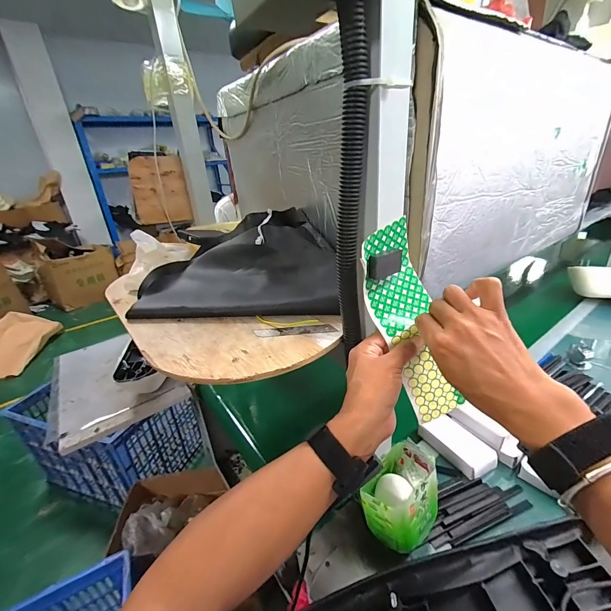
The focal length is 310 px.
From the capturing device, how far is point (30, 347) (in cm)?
222.8

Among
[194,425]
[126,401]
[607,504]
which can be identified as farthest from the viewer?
[194,425]

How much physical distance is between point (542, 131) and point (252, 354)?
0.567 metres

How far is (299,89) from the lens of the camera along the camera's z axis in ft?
1.577

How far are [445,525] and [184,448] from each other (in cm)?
134.8

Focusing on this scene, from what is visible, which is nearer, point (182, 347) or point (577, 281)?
point (182, 347)

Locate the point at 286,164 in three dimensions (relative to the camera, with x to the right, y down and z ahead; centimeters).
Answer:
(-3.4, -25.7, 56.9)

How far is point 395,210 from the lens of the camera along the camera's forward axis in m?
0.317

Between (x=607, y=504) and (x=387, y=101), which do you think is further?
(x=387, y=101)

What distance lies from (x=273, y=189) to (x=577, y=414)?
57.4cm

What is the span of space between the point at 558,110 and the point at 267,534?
72.1cm

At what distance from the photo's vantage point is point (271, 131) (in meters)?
0.571

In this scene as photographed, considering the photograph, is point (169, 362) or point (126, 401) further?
point (126, 401)

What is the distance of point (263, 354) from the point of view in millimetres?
351

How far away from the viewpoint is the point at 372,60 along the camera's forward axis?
0.257m

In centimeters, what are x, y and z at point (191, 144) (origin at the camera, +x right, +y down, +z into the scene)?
(-24.4, -34.5, 66.9)

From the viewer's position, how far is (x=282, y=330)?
0.393m

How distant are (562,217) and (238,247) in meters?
0.669

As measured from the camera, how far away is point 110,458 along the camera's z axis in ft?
3.762

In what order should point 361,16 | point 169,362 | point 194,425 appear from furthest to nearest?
point 194,425 > point 169,362 > point 361,16

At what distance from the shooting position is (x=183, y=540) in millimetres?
252

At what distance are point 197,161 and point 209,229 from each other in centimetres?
14.5

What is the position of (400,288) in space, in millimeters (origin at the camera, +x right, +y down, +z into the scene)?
(107, -19, 349)
